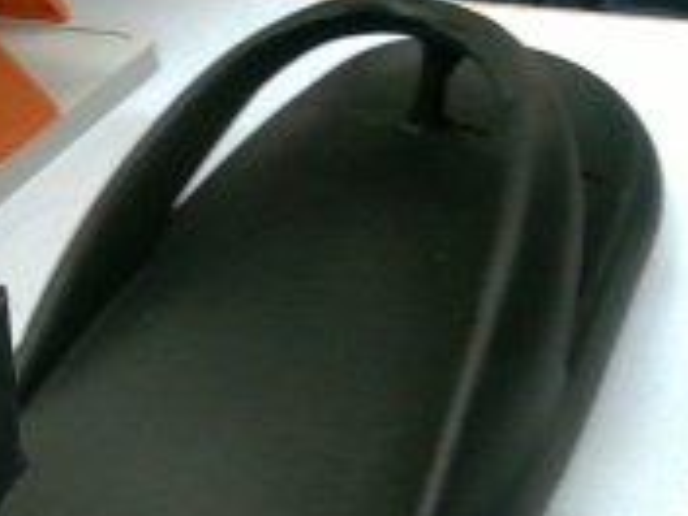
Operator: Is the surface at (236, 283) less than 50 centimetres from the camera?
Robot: yes
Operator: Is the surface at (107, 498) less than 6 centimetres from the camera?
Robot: no
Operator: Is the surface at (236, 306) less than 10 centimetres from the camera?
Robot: no
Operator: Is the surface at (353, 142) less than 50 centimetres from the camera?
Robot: yes
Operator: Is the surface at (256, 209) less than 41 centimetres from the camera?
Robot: yes
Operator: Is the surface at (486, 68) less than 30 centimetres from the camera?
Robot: yes
